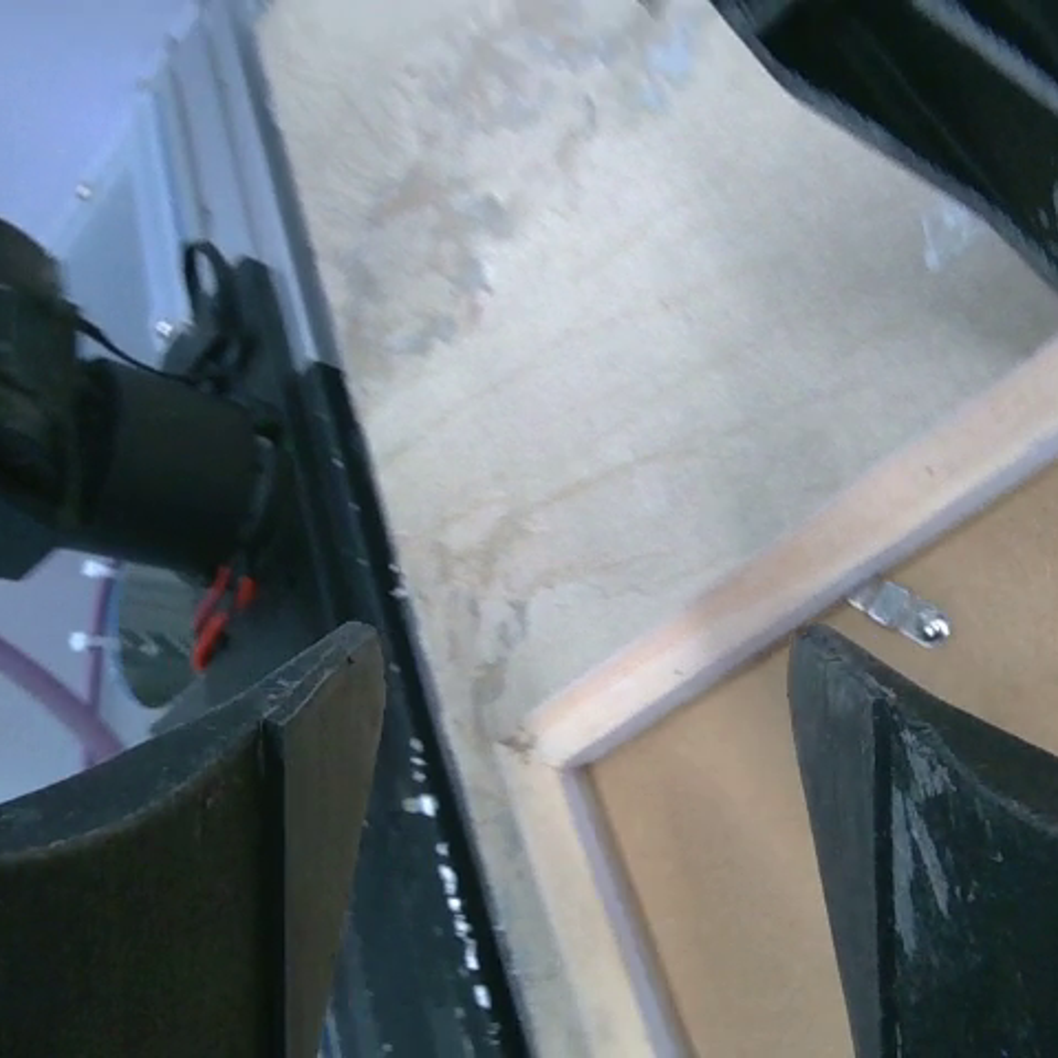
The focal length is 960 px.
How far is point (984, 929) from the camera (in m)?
0.076
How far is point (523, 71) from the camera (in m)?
0.307
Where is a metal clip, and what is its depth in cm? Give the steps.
Pixel: (884, 600)
Opposite edges: (858, 589), (948, 634)
Size in the image = √((948 - 858)² + (634 - 589)²) = 101 px
Real size ≈ 1.9 cm
Depth = focal length · real size / size in the image = 960 · 1.9 / 101 = 18.1 cm
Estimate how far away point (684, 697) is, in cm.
20.8
